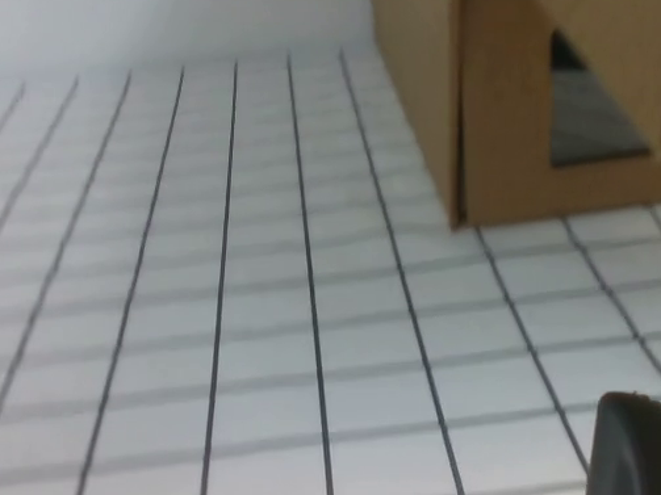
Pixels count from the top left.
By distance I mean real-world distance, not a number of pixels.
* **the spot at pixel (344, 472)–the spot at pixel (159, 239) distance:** 0.20 meters
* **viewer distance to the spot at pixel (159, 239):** 0.43 meters
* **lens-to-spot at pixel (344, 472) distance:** 0.28 meters
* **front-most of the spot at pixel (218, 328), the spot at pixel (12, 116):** the spot at pixel (218, 328)
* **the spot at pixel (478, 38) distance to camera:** 0.36 meters
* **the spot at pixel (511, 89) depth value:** 0.37 meters
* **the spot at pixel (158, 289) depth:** 0.39 meters
